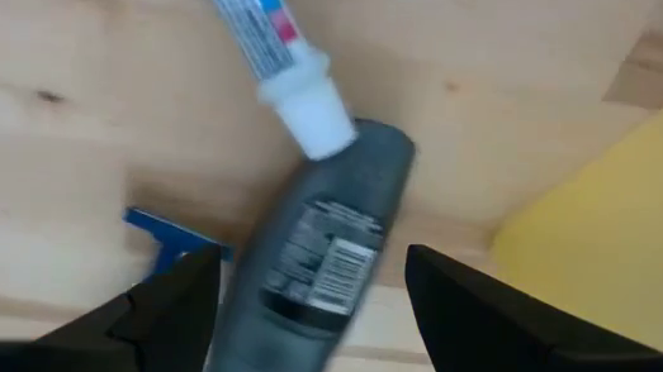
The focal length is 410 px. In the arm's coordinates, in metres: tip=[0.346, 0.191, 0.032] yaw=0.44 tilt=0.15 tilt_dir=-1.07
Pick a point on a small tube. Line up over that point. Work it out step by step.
Small tube: at (289, 65)
Spot straight below the gripper: (308, 212)
Offset right in the picture: about -0.007 m
Offset up in the picture: about 0.046 m
Picture right, in the arm's axes = (cos(yaw), sin(yaw)) = (cos(0.44), sin(0.44)) = (0.905, 0.426)
Picture up, in the arm's axes = (-sin(yaw), cos(yaw)) = (-0.426, 0.905)
Move = offset right * picture right + offset up * picture up = -0.007 * (0.905, 0.426) + 0.046 * (-0.426, 0.905) = (-0.026, 0.039) m
Target = tip + move = (0.346, 0.191) + (-0.026, 0.039) = (0.320, 0.230) m
Length of the move = sqrt((-0.026)^2 + 0.039^2) = 0.047 m
Lined up already (within 0.02 m)? 0.047 >= 0.02, so no
